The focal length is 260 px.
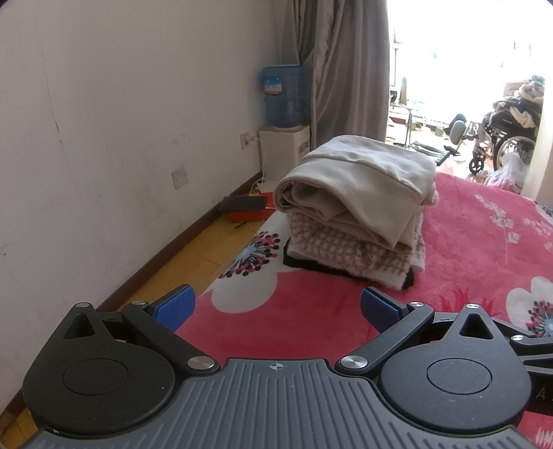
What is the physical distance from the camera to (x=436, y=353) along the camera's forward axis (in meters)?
0.057

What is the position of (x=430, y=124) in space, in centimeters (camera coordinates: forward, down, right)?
(257.3, -124.9, 186.9)

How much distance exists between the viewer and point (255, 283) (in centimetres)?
35.5

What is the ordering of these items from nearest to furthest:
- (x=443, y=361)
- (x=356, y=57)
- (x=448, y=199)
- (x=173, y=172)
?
(x=443, y=361) → (x=448, y=199) → (x=173, y=172) → (x=356, y=57)

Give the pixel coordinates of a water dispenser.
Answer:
(281, 114)

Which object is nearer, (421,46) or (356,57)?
(356,57)

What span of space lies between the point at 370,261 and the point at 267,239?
0.181m

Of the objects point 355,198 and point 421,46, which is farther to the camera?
point 421,46

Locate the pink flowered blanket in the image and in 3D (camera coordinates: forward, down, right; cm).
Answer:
(467, 249), at (39.2, 4.4, 36.1)

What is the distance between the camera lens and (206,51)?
95.6 cm

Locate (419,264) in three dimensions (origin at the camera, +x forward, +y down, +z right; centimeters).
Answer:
(33.9, 5.6, 21.0)

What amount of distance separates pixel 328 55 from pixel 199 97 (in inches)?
32.01

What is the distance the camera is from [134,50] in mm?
664

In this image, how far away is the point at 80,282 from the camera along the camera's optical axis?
0.718 metres

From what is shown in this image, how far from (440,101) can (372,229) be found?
3288mm

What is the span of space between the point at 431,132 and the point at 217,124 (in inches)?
98.26

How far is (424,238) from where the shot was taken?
425mm

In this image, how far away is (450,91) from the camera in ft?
7.556

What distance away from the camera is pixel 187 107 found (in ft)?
3.250

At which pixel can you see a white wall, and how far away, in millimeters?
(120, 120), 734 millimeters
